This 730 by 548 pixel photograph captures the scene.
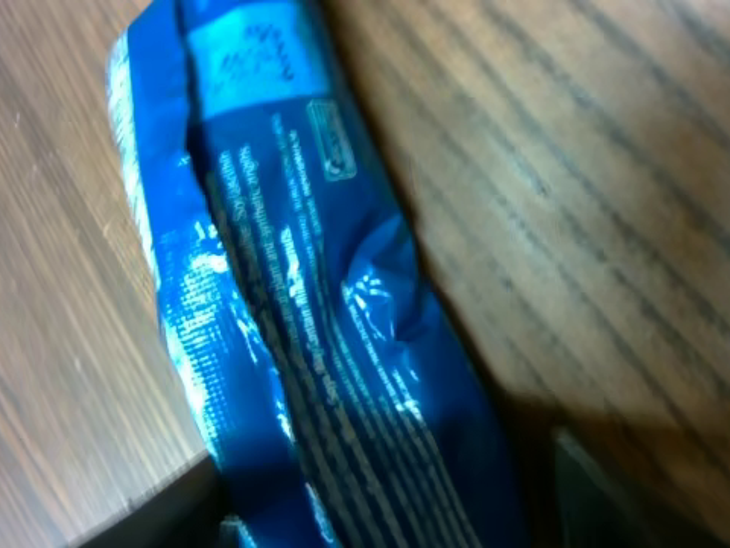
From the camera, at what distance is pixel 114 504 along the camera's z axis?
0.183 meters

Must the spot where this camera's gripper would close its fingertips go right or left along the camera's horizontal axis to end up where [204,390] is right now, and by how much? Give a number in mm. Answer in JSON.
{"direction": "left", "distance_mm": 32}

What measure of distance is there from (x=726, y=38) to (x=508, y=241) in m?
0.048

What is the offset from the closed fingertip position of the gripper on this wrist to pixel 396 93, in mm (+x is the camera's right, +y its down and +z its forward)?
(-1, -72, 9)

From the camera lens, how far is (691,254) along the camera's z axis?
0.261ft

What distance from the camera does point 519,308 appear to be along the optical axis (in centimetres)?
9.6

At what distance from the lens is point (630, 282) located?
0.279ft

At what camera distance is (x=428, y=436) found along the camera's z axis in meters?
0.083

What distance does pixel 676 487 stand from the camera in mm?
86

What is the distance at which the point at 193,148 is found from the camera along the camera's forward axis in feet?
0.281

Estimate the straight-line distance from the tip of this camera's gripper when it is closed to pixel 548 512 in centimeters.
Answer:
3.4

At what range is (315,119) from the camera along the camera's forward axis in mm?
87

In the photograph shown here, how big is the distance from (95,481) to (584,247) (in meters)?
0.188

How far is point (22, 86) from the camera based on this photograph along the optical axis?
0.174 metres

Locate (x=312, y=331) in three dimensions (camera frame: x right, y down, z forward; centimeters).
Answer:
(-0.8, 0.9, 8.3)

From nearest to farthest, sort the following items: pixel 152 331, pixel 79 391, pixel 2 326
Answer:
1. pixel 152 331
2. pixel 79 391
3. pixel 2 326

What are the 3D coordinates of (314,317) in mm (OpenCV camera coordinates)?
(-8, 7, 83)

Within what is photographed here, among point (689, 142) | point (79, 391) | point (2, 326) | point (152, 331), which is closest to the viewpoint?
point (689, 142)

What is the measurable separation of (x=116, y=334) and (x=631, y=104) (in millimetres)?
161

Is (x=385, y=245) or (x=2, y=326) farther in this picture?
(x=2, y=326)

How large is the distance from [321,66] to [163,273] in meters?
0.046

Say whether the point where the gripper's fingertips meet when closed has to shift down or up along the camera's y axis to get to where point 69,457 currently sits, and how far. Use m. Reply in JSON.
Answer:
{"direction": "down", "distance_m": 0.034}

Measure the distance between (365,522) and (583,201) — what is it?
0.067 meters

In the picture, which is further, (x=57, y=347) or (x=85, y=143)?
(x=57, y=347)

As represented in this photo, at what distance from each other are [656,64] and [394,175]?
53 millimetres

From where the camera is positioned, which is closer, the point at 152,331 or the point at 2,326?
the point at 152,331

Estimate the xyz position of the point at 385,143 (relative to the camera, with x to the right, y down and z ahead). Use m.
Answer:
(0.005, -0.028, 0.107)
